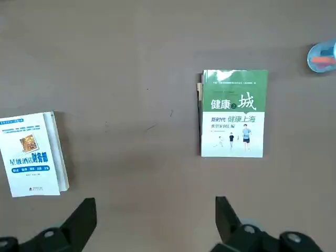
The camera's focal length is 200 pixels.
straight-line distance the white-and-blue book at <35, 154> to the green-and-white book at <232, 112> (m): 0.566
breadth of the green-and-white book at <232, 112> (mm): 179
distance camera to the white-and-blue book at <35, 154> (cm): 57.2
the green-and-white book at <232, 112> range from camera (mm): 553
